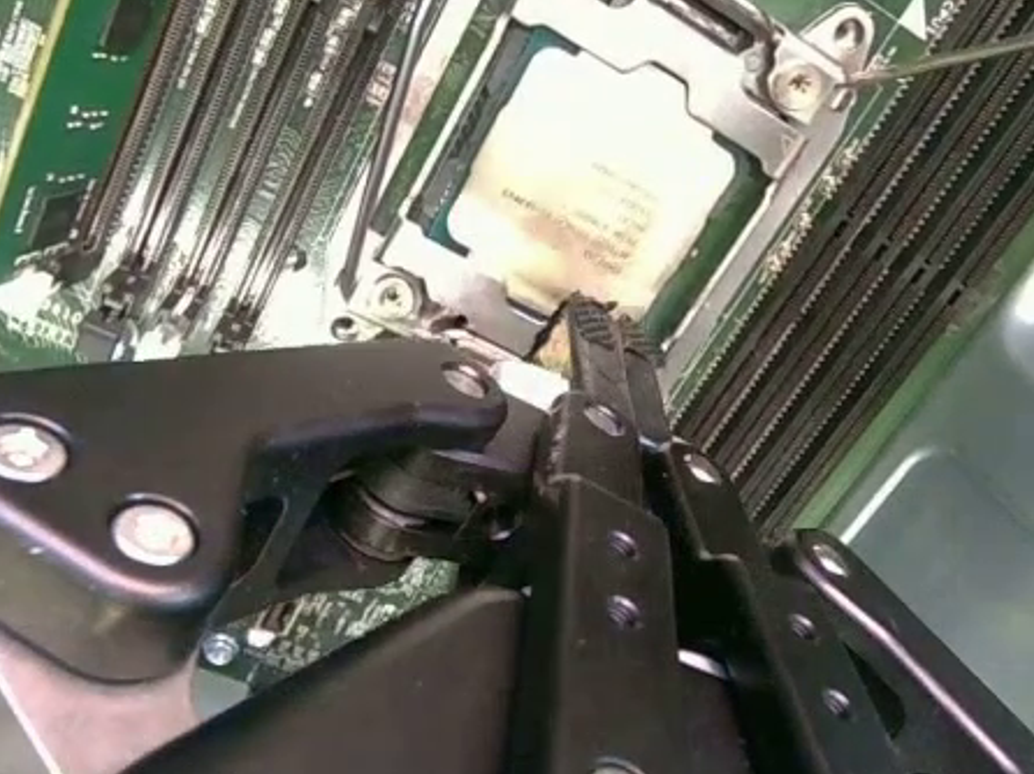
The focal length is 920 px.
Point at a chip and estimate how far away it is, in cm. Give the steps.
Location: (592, 191)
Endpoints: (524, 302), (659, 72)
Size in the image = √((659 - 524)² + (302 - 72)²) = 267 px
Actual size ≈ 4.8 cm
Depth = focal length · actual size / size in the image = 920 · 4.8 / 267 = 16.5 cm
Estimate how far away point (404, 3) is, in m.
0.156
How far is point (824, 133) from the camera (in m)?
0.172
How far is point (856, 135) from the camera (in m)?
0.174
